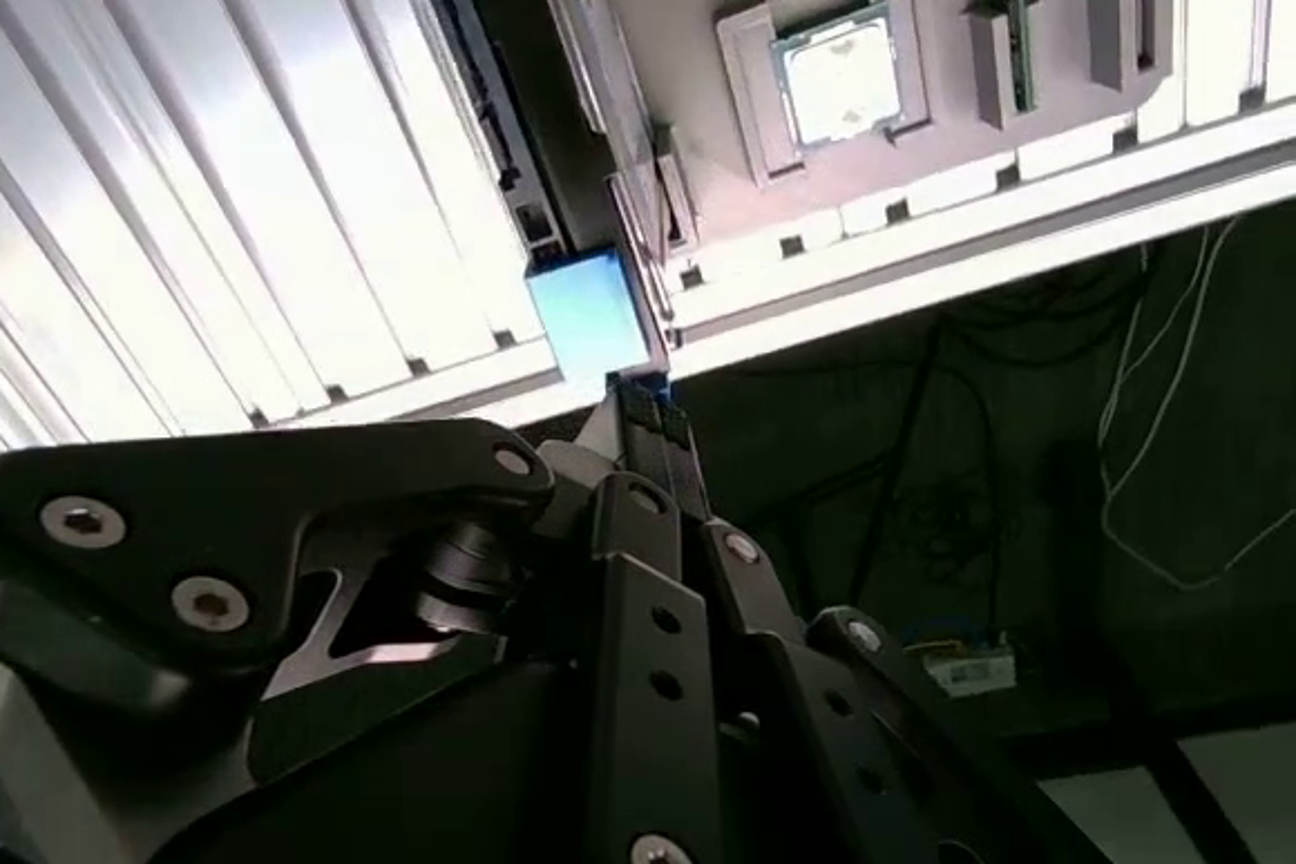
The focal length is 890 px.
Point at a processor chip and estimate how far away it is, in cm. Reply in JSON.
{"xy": [836, 68], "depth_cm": 28.4}
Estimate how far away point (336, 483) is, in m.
0.094
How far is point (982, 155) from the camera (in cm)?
30.8
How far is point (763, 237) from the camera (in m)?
0.336
